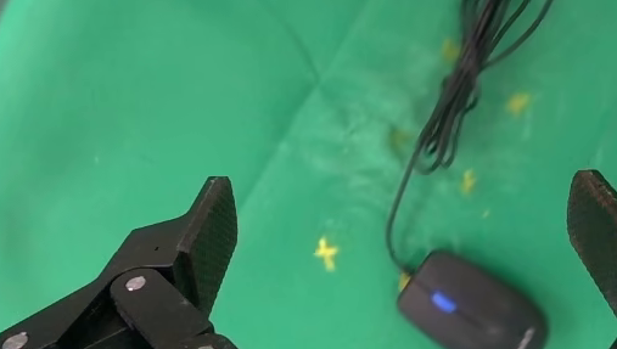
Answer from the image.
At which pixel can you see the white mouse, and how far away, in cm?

I don't see any white mouse in this image.

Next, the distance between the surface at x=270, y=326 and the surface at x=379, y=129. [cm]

Roughly 14.5 centimetres.

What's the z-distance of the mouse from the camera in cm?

Roughly 33.6 centimetres.

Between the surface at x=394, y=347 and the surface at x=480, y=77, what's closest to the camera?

The surface at x=480, y=77.

